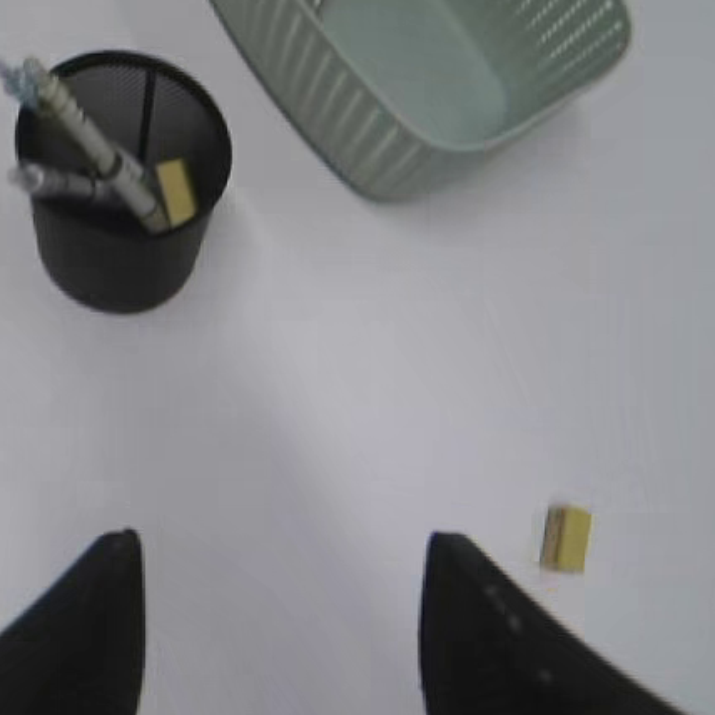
which one closer to gripper, the small yellow eraser at pixel 567,542 or the pen holder at pixel 114,266?
A) the small yellow eraser B) the pen holder
B) the pen holder
